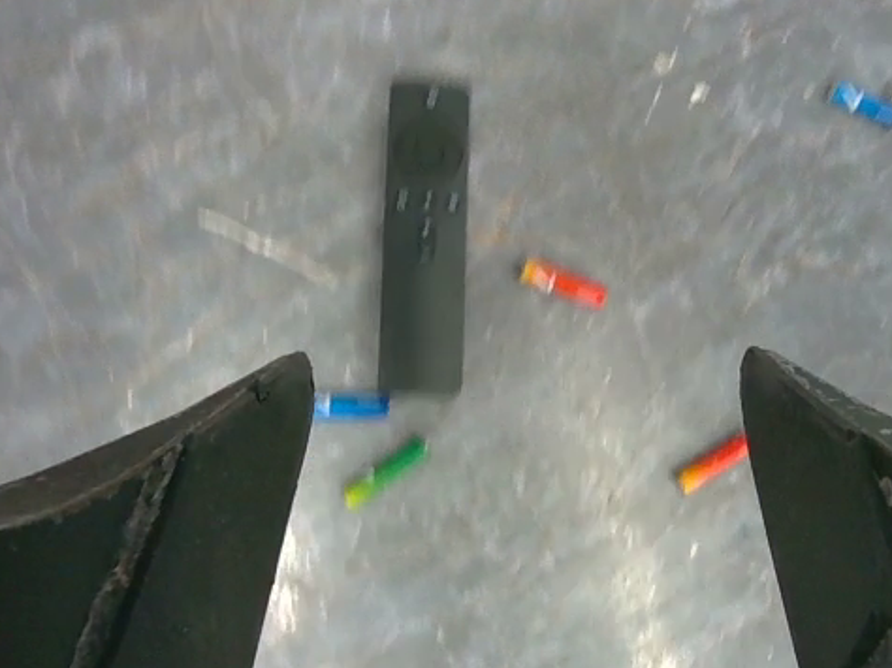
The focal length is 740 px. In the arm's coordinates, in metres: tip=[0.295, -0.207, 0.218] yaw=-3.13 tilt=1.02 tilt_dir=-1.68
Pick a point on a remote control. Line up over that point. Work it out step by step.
Remote control: pixel (426, 239)
Spot straight below the gripper: (449, 379)
Offset right in the image ≈ -0.011 m
Offset up in the image ≈ 0.064 m
Image right, in the arm's axes = (cos(yaw), sin(yaw)) = (cos(-3.13), sin(-3.13)) = (-1.000, -0.012)
Image up, in the arm's axes = (-sin(yaw), cos(yaw)) = (0.012, -1.000)
Move = offset right × image right + offset up × image up = -0.011 × (-1.000, -0.012) + 0.064 × (0.012, -1.000) = (0.012, -0.064) m
Goal = tip + move = (0.295, -0.207) + (0.012, -0.064) = (0.307, -0.271) m
Length of the move = √(0.012² + (-0.064)²) = 0.065 m
Lined up before moving (within 0.02 m)? 0.065 ≥ 0.02, so no
